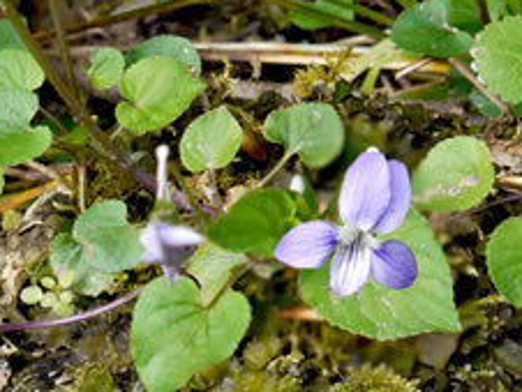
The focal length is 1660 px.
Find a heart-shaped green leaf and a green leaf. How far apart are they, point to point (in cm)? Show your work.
Heart-shaped green leaf: pixel (183, 333), depth ≈ 24.8 cm
Green leaf: pixel (393, 303), depth ≈ 24.6 cm
Gap in the image plane ≈ 3.2 cm
Depth gap = 24.8 − 24.6 = 0.2 cm
Total distance = √(gap in the image plane² + depth gap²) = √(3.2² + 0.2²) = 3.2 cm
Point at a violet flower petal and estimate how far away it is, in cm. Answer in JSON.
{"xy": [366, 190], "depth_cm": 23.9}
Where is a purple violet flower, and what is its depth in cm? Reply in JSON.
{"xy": [359, 229], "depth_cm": 24.0}
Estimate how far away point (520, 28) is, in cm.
27.2
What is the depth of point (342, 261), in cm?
24.0
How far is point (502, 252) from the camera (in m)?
0.253
